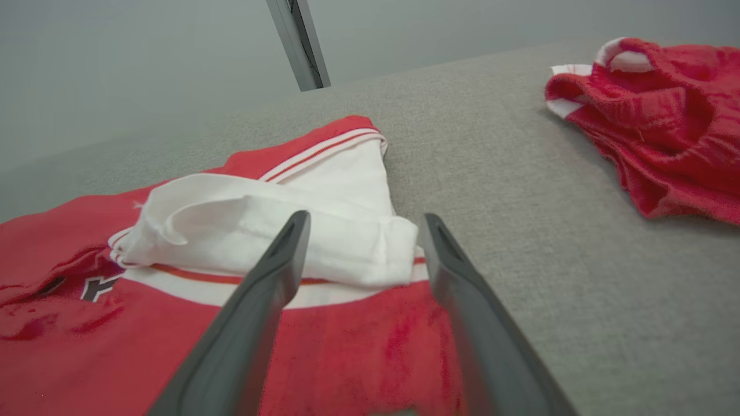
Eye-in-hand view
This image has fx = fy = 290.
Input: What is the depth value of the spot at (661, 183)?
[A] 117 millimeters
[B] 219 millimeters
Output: [A] 117 millimeters
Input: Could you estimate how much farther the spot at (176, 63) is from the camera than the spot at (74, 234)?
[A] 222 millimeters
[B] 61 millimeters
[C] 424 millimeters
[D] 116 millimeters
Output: [C] 424 millimeters
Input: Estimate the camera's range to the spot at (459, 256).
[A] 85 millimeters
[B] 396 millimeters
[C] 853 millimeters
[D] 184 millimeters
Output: [A] 85 millimeters
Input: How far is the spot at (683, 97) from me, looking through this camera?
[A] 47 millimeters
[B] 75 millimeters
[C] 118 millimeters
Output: [C] 118 millimeters
